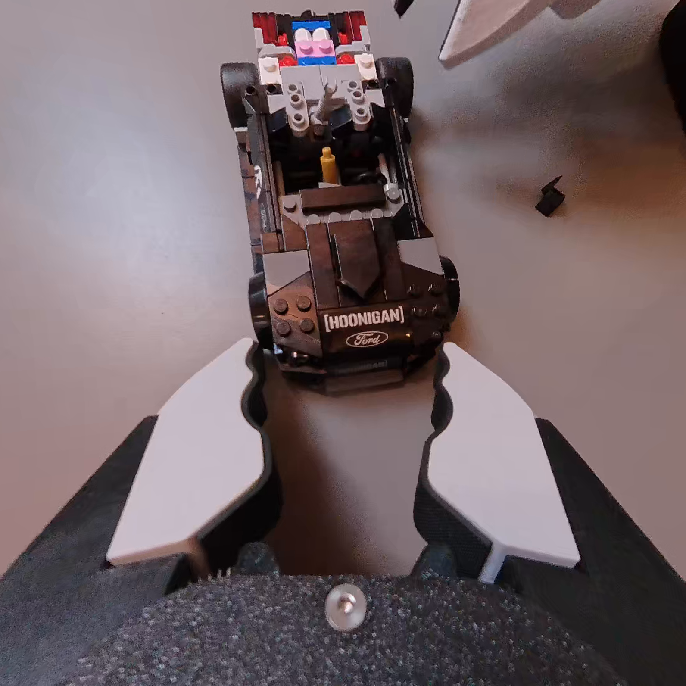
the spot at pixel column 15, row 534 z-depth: 12.5cm.
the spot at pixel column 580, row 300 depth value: 16.4cm.
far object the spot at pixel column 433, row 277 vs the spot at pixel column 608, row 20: The spot at pixel column 608, row 20.
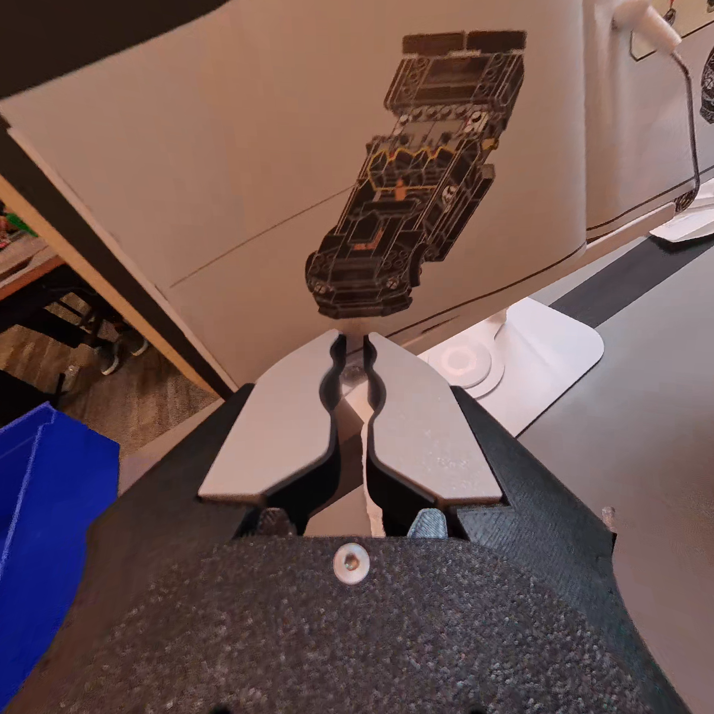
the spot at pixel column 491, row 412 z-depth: 27.6cm.
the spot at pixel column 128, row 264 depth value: 9.3cm.
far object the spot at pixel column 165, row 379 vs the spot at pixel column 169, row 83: The spot at pixel column 165, row 379.
